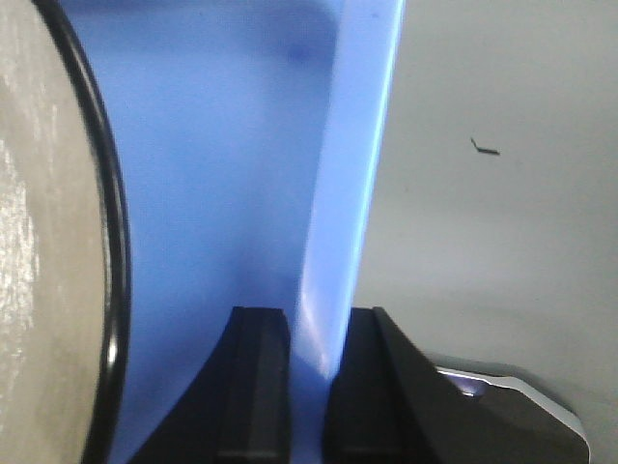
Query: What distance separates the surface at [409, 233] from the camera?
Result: 0.978 m
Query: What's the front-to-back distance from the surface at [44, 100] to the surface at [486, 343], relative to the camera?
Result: 0.908 m
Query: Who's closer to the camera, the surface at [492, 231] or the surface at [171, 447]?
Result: The surface at [171, 447]
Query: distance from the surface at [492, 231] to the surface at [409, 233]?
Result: 0.160 m
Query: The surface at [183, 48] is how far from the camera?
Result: 0.148 m
